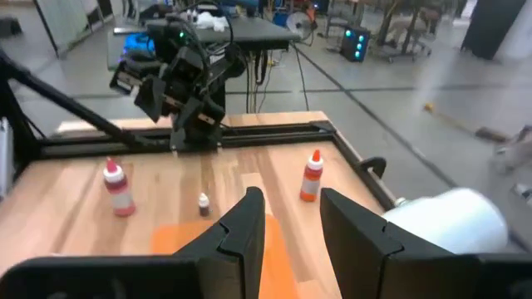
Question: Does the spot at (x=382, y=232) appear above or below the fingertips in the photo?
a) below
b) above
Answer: a

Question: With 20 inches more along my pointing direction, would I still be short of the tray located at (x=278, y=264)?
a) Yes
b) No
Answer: b

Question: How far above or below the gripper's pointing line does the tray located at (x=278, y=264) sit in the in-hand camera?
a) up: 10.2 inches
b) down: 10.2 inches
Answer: b

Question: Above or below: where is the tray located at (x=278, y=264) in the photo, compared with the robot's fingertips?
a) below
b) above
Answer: a

